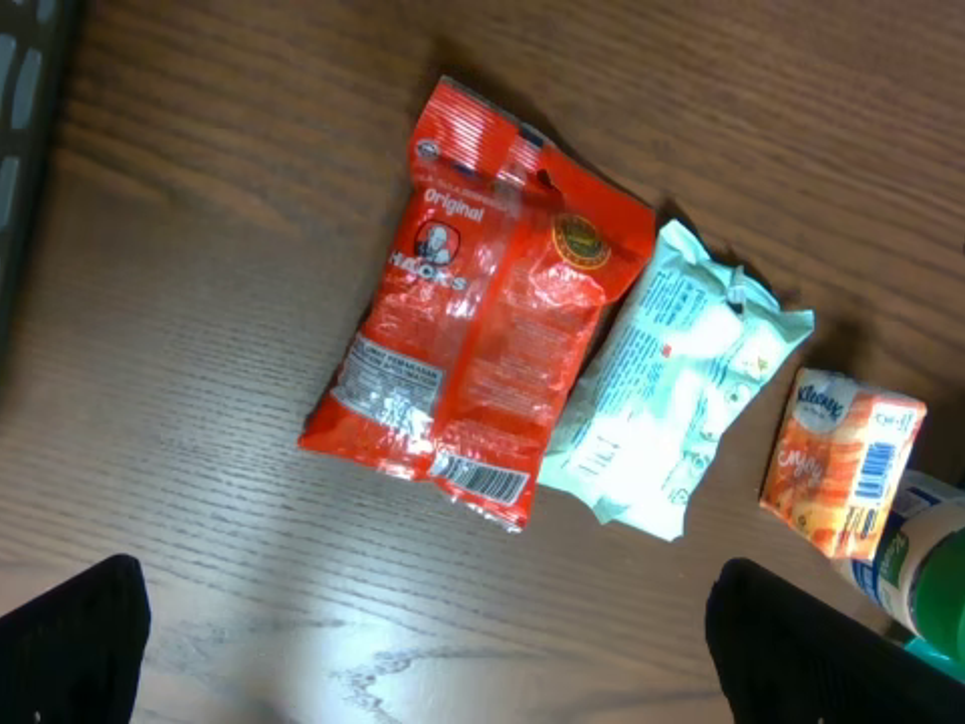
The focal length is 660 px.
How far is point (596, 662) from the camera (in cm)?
34.7
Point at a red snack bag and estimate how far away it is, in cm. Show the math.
Pixel: (523, 244)
Edge pixels: (421, 478), (552, 143)
Span in pixels = √((552 - 421)² + (478 - 143)²) = 360 px
True span ≈ 15.1 cm
Depth = focal length · true span / span in pixels = 660 · 15.1 / 360 = 27.7 cm
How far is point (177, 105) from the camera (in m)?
0.270
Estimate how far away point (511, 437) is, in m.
0.279
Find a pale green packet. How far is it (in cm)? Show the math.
Pixel: (702, 342)
Edge pixels: (589, 506), (742, 270)
Span in pixels = √((742 - 589)² + (506 - 270)²) = 281 px
True span ≈ 12.8 cm
Depth = focal length · true span / span in pixels = 660 · 12.8 / 281 = 30.1 cm
